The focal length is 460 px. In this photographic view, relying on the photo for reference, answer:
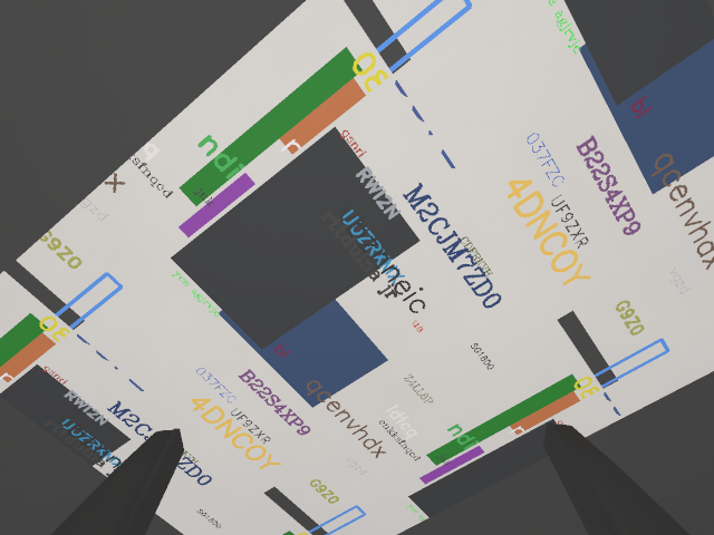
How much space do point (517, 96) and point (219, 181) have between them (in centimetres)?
10.5

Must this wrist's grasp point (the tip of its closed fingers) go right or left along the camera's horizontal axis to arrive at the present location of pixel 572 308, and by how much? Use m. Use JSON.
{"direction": "right", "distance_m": 0.084}

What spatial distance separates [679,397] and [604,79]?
0.142 m

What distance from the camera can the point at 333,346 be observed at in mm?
188

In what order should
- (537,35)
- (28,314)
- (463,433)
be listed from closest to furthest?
1. (537,35)
2. (28,314)
3. (463,433)

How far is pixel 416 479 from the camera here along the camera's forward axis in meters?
0.218

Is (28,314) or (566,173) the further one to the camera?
(28,314)

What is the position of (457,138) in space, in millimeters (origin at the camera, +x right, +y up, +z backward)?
(34, 44, -156)

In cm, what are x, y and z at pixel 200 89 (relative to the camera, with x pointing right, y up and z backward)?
(-5.1, 5.8, -14.9)

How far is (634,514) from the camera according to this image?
0.089 metres

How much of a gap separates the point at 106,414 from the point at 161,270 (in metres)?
0.077

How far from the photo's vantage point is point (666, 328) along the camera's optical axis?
18.6 centimetres

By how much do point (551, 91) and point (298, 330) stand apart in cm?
12.5

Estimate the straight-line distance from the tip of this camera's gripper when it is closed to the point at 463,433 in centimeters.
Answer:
10.6

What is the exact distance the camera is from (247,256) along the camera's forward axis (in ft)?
0.565

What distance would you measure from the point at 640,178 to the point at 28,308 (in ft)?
0.770

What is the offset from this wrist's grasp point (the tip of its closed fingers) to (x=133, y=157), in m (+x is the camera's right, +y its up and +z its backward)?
(-0.078, 0.081, -0.040)

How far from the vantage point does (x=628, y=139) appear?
0.157 meters

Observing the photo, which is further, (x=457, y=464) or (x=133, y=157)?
(x=457, y=464)

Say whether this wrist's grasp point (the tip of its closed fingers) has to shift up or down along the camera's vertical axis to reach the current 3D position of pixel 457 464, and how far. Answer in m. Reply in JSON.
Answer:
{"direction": "down", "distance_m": 0.049}

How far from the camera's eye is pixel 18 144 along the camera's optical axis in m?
0.156

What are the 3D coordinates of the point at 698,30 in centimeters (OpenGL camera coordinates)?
(10.7, 7.4, -14.4)

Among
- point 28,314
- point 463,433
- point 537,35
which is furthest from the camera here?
point 463,433

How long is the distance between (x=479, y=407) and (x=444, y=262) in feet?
0.236

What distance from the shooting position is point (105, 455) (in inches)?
8.28

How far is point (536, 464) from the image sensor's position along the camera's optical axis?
0.215m

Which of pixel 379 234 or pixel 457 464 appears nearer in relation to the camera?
pixel 379 234
